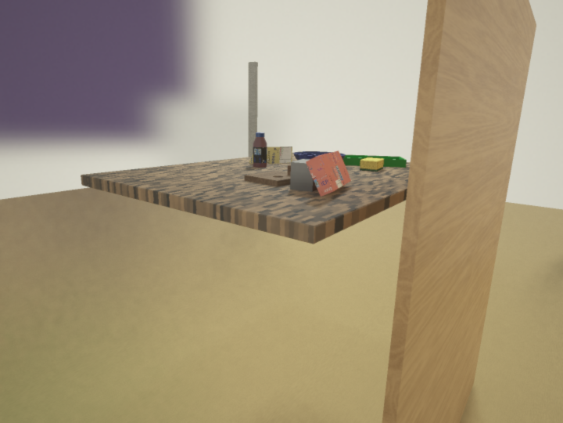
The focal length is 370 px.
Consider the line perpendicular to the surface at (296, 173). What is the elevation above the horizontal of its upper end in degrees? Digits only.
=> 0
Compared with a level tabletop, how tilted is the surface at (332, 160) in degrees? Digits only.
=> 62
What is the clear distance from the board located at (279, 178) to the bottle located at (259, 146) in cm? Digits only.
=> 17
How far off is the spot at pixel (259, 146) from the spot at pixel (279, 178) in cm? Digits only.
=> 31
